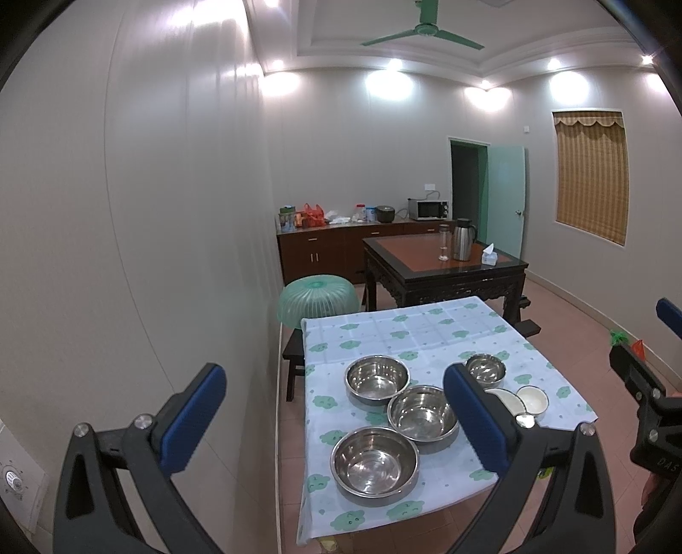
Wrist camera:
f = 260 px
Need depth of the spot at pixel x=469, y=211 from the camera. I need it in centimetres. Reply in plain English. The z-distance from the camera to the spot at pixel x=469, y=211 is 406 cm.
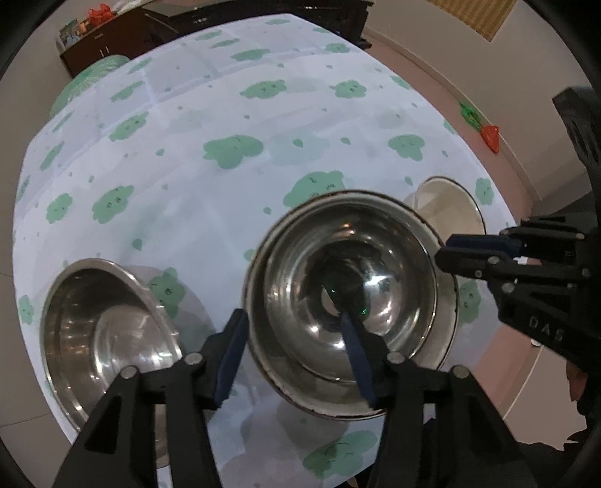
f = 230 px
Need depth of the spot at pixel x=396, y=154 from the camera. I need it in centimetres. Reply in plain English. The z-distance from the camera to the spot at pixel x=396, y=154 is 25 cm.
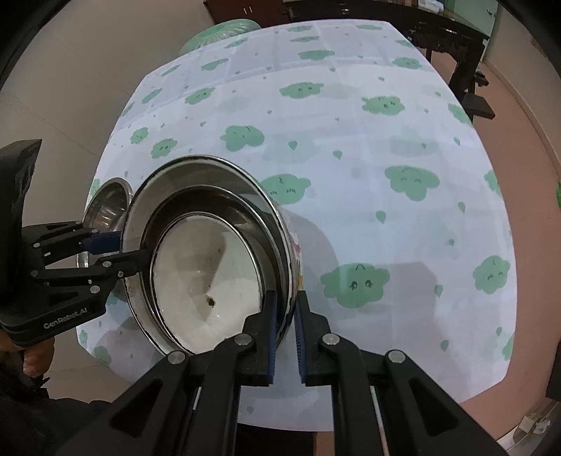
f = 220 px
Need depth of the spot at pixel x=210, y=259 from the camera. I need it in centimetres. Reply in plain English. The z-distance from the camera to the spot at pixel x=210, y=259 is 16 cm.
